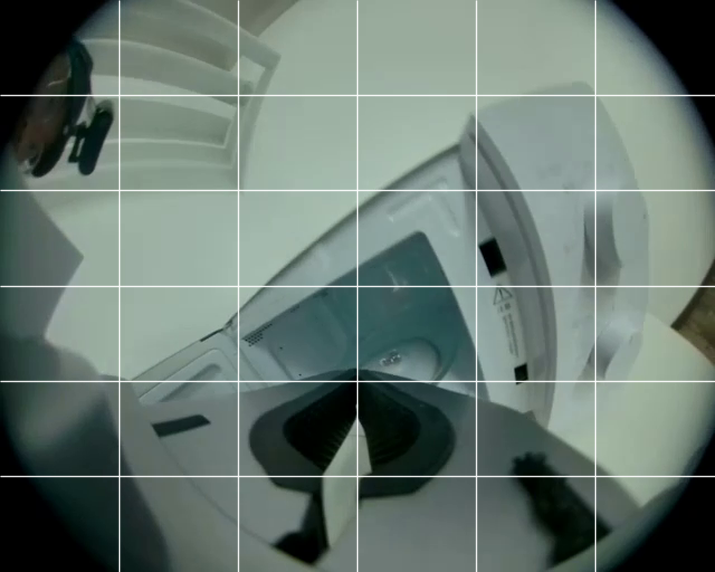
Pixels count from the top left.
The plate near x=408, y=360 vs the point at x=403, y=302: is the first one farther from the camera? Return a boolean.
false
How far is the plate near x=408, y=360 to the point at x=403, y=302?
about 14.0 centimetres
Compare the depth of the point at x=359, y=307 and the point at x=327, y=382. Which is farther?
the point at x=359, y=307
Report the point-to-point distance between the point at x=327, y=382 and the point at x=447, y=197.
about 12.3 centimetres
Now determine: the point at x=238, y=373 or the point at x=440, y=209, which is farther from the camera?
the point at x=238, y=373
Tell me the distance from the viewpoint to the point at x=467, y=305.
about 9.9 centimetres
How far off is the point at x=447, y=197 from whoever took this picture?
about 8.3 centimetres
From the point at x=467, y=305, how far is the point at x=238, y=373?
about 29.1 centimetres
